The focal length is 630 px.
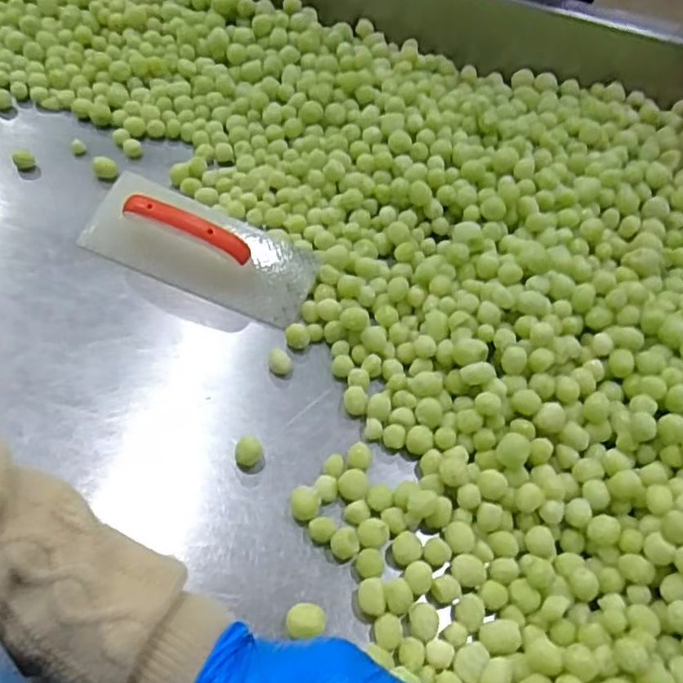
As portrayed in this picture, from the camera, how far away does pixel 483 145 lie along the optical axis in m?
0.898

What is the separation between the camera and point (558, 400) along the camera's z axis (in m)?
0.664

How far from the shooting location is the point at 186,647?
0.297 metres

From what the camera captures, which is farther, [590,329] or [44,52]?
[44,52]

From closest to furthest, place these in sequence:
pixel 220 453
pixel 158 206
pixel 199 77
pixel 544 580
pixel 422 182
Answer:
pixel 544 580
pixel 220 453
pixel 158 206
pixel 422 182
pixel 199 77

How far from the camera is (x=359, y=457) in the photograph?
24.80 inches

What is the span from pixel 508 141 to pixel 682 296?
0.313m

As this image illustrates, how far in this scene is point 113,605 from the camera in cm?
29.1

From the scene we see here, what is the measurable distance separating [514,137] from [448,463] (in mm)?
496

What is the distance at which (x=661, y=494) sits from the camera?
0.590 meters

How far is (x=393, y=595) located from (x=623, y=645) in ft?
0.626

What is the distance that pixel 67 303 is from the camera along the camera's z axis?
2.344 ft

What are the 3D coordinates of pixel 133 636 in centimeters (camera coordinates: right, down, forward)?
(-9.4, 13.4, 28.4)

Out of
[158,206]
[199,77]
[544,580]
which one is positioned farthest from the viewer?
[199,77]

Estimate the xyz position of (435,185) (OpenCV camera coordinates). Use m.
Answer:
(0.126, -0.209, 0.840)

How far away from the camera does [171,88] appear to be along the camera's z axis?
0.937 m

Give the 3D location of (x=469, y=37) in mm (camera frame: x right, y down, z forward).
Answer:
(208, -495, 1020)

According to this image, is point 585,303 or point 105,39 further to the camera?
point 105,39

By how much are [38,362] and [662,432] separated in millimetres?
647

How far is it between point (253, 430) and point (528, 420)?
28.8 centimetres

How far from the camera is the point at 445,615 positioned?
0.572m

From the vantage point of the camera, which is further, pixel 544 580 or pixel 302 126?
pixel 302 126

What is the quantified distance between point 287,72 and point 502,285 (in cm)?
50.3
